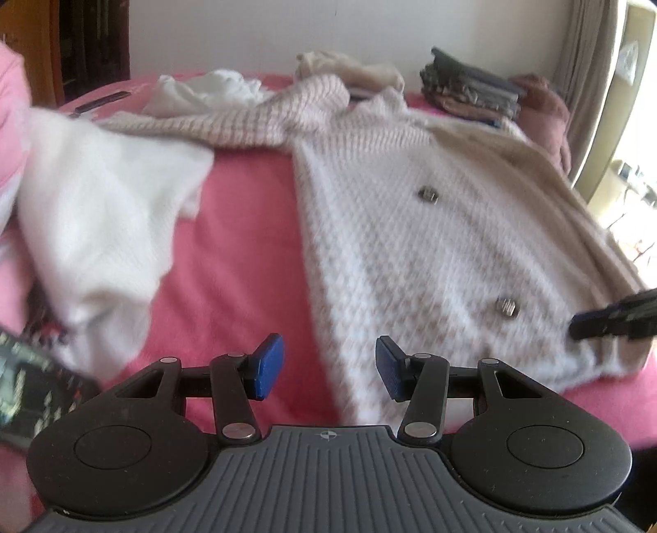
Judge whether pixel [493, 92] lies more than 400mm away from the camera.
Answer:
Yes
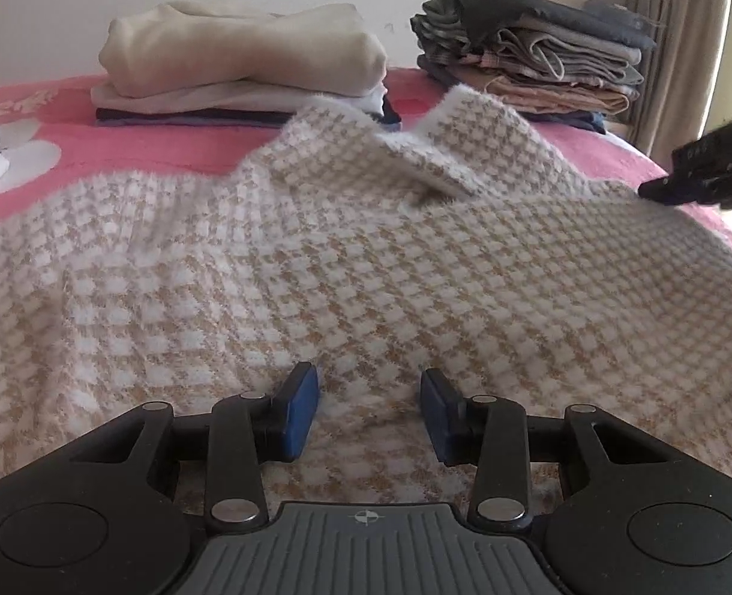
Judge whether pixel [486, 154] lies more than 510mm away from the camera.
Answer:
No
